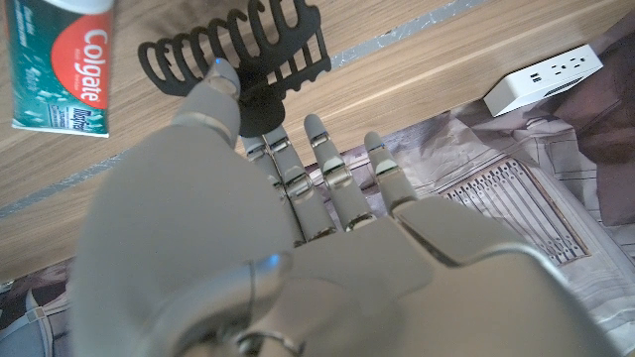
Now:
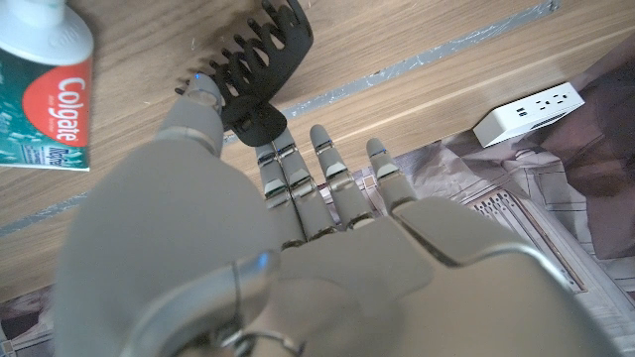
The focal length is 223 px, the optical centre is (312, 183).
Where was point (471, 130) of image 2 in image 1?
[482, 99]
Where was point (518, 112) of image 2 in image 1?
[532, 78]
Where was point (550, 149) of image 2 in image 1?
[563, 117]
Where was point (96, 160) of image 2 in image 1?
[115, 126]
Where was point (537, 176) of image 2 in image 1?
[548, 145]
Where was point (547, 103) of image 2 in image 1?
[563, 68]
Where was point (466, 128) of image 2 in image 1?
[477, 97]
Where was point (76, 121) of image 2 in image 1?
[99, 79]
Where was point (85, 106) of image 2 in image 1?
[107, 63]
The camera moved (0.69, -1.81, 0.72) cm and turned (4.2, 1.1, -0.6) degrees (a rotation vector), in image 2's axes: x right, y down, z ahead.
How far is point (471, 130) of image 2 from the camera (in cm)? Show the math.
Same point in image 1: (482, 99)
Lens distortion: small, but non-square pixels can throw off triangulation
Depth by eye ~ 47.4 cm
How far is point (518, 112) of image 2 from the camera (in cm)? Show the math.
Same point in image 1: (532, 78)
Lens distortion: small, but non-square pixels can throw off triangulation
Depth by eye ~ 39.9 cm
